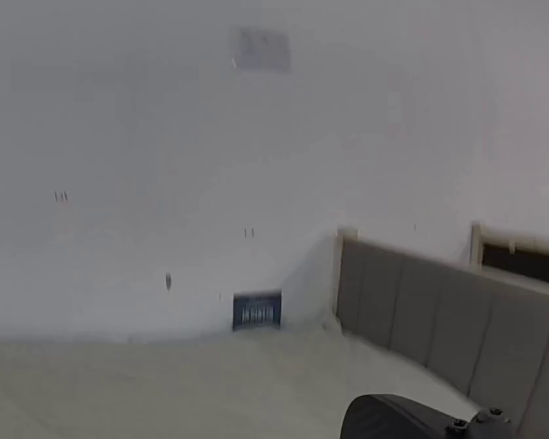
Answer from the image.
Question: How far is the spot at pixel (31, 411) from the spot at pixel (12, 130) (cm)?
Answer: Approx. 84.1 cm.

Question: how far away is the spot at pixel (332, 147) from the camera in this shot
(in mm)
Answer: Approx. 1365 mm.

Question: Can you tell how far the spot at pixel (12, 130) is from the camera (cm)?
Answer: Approx. 92.1 cm.

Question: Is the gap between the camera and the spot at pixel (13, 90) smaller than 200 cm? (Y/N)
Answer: Y.

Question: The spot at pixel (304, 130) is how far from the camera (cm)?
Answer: Approx. 131.6 cm.

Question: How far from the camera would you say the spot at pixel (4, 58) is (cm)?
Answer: Approx. 88.8 cm.

